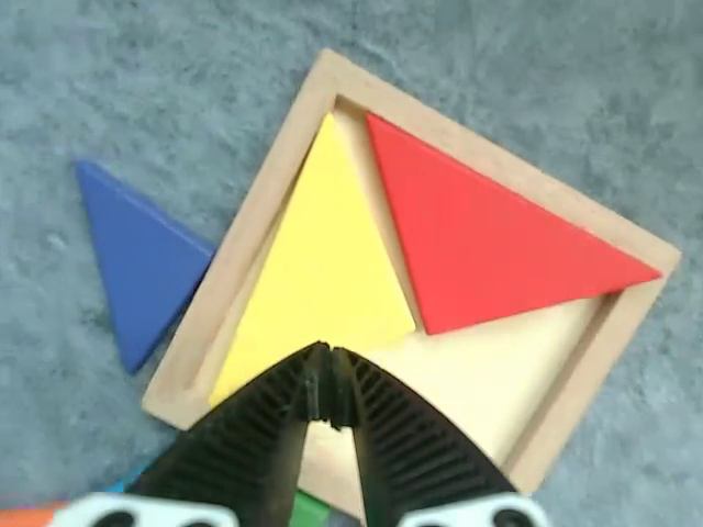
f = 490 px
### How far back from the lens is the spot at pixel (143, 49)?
14.5cm

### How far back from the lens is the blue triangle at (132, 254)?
14.4cm

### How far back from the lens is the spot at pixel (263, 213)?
14.3cm

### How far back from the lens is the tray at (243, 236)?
14.4cm

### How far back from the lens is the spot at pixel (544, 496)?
16.3cm

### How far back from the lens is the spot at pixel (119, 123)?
14.8cm

